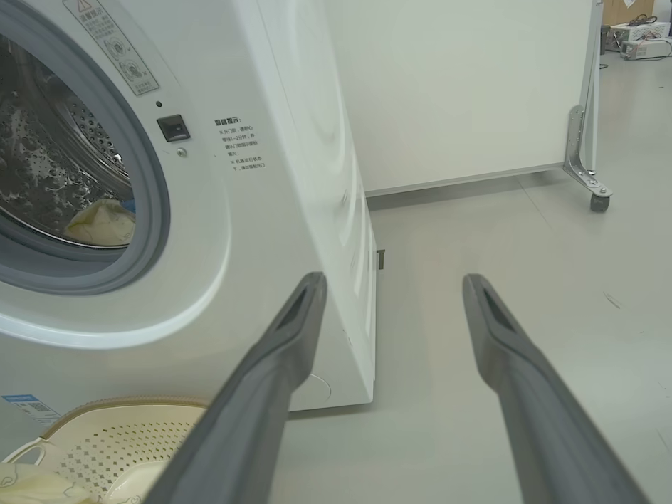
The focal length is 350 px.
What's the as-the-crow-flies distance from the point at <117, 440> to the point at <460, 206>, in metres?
roughly 0.956 meters
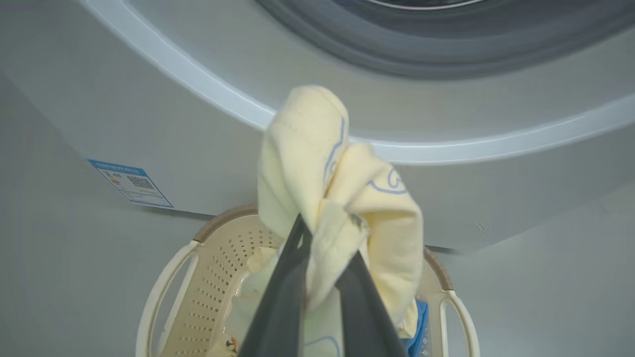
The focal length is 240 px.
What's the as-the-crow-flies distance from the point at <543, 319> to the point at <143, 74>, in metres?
roughly 0.721 meters
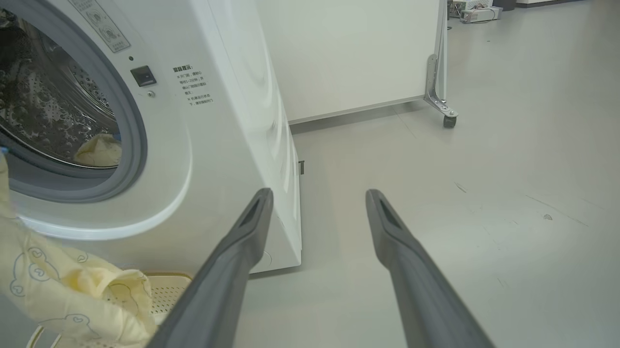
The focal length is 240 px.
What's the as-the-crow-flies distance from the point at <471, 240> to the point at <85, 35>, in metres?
roughly 0.763 meters
